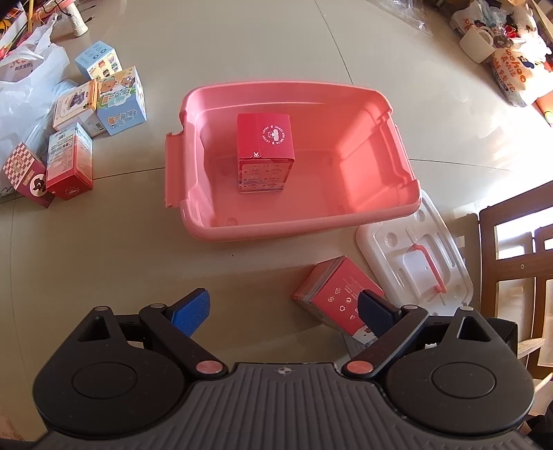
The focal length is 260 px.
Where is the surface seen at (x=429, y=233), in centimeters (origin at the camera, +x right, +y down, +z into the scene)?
(28.2, 0.7, 43.6)

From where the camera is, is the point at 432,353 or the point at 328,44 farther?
the point at 328,44

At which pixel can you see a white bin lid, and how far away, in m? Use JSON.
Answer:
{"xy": [414, 262], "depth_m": 0.420}

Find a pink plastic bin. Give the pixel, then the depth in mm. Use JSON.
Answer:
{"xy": [373, 166], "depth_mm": 356}

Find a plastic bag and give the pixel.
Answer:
[24,87]

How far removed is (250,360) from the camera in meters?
0.356

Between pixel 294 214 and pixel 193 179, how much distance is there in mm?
200

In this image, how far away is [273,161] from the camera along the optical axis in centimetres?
31.0

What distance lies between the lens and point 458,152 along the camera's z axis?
52.9 cm

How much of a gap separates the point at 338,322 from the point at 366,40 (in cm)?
74.1

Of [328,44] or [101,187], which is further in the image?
[328,44]

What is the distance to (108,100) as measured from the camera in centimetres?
32.7

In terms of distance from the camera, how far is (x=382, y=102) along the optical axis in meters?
0.312

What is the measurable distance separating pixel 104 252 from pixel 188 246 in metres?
0.150

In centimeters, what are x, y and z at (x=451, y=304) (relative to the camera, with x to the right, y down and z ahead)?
(33.6, 14.8, 41.5)

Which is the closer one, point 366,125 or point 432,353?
point 432,353

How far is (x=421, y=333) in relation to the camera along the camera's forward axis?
8.2 cm

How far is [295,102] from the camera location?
1.042 feet

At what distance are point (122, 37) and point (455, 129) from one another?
3.109ft

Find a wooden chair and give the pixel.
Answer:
(518, 259)

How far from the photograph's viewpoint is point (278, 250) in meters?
0.398
